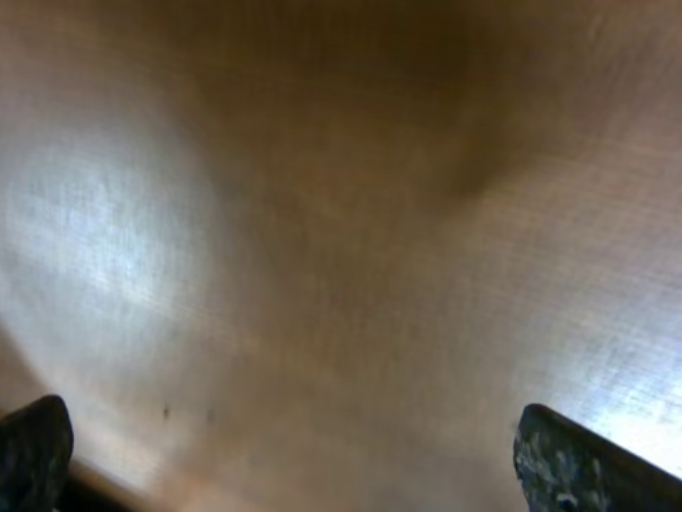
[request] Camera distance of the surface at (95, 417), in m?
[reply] roughly 0.245 m
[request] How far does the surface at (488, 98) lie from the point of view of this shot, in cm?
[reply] roughly 13.4 cm
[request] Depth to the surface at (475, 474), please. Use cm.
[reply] roughly 17.5 cm
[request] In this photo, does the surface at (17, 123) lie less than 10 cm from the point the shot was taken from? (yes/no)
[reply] no
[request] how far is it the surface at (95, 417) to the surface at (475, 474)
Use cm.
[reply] roughly 19.9 cm
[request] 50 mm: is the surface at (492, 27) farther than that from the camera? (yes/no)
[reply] yes
